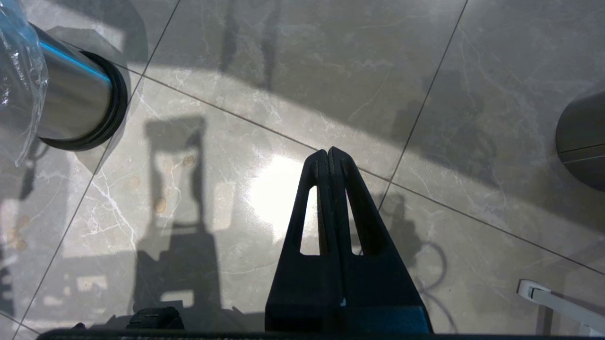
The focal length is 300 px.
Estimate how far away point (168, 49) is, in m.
0.677
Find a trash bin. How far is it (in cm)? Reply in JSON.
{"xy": [87, 93], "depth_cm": 58.4}
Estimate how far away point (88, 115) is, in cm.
60.4
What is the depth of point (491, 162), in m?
0.617
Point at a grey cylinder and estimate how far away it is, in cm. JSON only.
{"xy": [580, 126], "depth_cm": 56.5}
